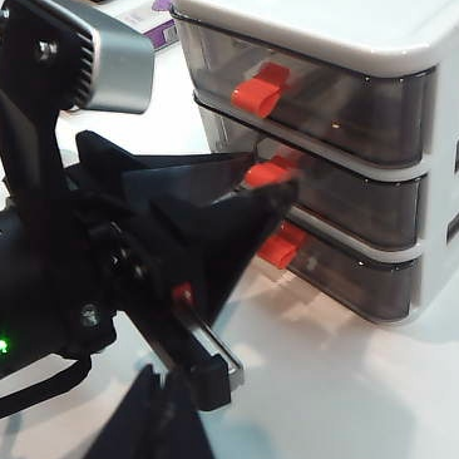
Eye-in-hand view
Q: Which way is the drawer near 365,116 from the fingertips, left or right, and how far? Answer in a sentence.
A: The left-right offset of the drawer near 365,116 with respect to the end effector is 2.4 in to the right.
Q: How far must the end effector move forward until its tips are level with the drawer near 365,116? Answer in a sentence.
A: Looking down the gripper's axis, the fingertips are behind the drawer near 365,116 by 5.2 in.
